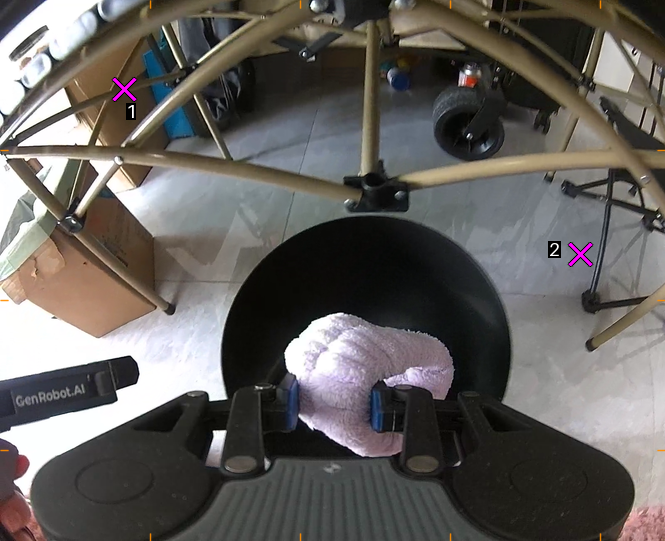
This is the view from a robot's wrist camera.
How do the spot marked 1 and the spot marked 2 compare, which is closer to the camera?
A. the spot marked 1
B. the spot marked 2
A
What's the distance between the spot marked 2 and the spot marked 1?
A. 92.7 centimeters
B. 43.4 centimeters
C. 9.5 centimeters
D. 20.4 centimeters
A
